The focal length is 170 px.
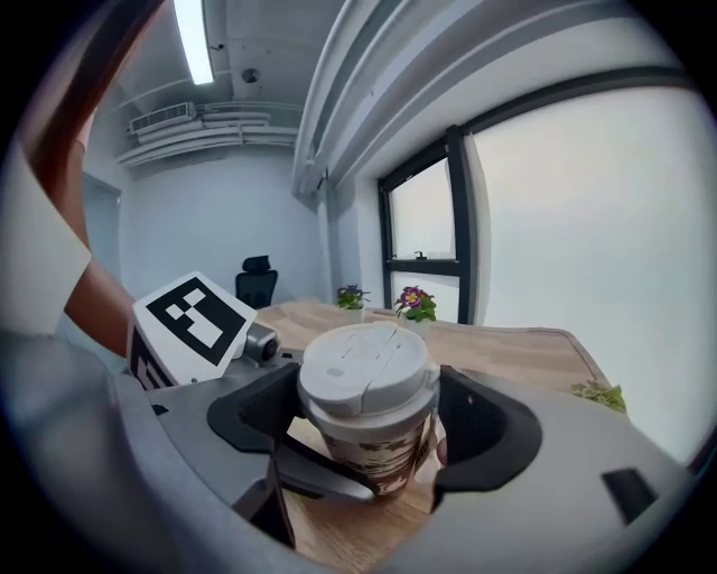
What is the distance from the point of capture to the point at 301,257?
2397 millimetres

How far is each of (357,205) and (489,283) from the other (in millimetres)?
1287

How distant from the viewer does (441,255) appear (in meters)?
1.156

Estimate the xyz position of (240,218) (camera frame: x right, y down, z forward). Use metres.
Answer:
(-1.730, -0.938, 1.944)

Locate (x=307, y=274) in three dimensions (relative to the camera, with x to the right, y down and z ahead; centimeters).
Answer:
(-86.3, -17.2, 246.0)

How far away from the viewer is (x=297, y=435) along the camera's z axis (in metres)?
0.195

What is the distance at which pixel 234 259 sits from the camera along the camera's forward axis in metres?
1.977

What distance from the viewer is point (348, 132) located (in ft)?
3.588

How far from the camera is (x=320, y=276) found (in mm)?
2552

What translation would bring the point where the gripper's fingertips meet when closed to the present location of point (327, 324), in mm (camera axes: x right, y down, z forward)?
(-139, 100, 536)

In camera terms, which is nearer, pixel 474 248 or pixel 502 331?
pixel 502 331

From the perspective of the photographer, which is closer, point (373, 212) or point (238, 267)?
point (373, 212)

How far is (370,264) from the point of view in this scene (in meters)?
1.664

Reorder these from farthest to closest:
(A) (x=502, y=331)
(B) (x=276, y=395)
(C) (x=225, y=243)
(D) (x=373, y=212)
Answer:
(C) (x=225, y=243) → (D) (x=373, y=212) → (A) (x=502, y=331) → (B) (x=276, y=395)

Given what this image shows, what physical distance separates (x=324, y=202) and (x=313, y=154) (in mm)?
609

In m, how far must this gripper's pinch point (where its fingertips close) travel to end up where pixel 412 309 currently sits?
0.357

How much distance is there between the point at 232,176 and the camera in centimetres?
179.5

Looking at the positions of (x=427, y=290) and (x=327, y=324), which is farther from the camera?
(x=427, y=290)

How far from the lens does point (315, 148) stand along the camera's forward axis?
5.475 feet

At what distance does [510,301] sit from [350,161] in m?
1.836

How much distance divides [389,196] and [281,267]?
5.671 feet

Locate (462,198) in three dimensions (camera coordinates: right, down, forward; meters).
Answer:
(0.561, -0.500, 0.836)

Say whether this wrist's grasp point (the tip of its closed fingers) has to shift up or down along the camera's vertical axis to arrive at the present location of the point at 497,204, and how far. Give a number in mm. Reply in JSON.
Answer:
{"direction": "up", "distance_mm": 495}

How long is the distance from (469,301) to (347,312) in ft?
2.469

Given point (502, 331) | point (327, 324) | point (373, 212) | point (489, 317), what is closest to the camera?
point (502, 331)

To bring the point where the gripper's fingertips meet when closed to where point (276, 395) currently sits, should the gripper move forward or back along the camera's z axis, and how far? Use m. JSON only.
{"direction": "back", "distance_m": 0.045}

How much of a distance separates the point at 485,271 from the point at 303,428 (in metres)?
1.090
